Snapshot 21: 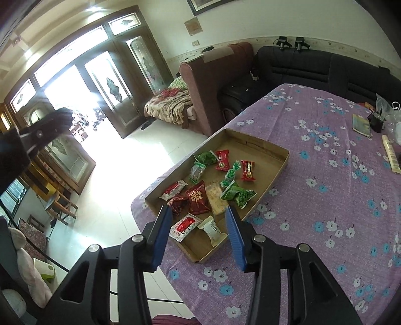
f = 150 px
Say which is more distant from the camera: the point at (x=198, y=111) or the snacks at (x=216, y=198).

the point at (x=198, y=111)

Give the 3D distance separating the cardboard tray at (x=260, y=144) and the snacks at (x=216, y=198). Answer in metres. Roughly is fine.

~0.2 m

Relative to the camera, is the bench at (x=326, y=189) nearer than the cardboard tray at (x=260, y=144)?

yes

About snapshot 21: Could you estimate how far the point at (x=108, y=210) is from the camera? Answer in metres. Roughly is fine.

~1.5 m

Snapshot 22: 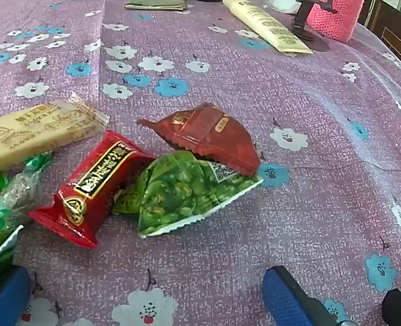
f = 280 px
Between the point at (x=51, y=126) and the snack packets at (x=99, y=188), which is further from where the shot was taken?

the point at (x=51, y=126)

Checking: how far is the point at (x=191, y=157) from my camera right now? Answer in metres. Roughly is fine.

~0.1 m

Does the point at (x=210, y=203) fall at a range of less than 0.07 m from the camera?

no

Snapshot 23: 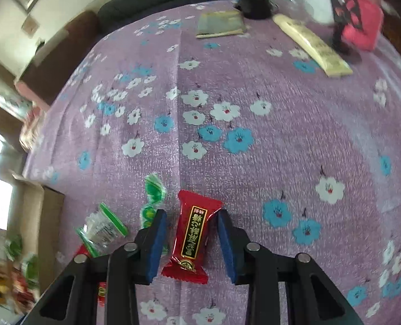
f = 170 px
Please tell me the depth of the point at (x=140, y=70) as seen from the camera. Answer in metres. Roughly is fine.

~0.2 m

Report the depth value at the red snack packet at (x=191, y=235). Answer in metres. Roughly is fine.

~0.1 m

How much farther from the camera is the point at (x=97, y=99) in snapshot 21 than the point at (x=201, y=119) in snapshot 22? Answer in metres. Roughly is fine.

2.0 m

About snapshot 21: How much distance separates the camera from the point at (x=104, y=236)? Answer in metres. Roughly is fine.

~1.3 m

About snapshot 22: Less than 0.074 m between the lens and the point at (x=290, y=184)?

no

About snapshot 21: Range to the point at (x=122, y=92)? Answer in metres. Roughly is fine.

~2.4 m

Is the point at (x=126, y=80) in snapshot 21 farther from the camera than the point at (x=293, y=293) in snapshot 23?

yes

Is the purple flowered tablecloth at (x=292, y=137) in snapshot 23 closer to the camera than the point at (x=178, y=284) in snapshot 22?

no

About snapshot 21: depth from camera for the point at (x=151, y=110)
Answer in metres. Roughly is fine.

~2.3 m

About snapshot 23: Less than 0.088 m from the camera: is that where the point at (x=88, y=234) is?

no

